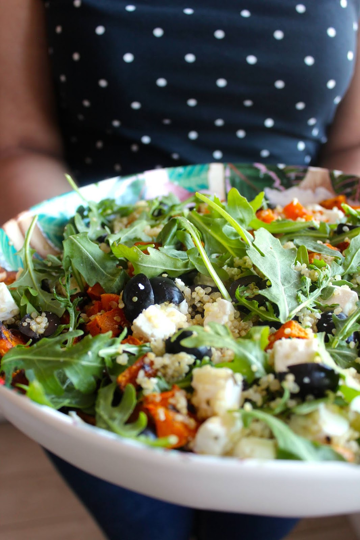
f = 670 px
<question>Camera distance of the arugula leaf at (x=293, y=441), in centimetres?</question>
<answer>21.3 cm.</answer>
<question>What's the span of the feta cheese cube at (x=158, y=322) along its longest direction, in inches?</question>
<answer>0.9 in.</answer>
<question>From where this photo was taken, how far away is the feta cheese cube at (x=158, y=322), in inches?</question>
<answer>10.3 in.</answer>
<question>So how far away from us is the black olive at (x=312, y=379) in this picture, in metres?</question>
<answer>0.232 m.</answer>
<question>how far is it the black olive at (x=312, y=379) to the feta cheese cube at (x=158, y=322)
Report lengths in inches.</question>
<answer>2.5 in.</answer>
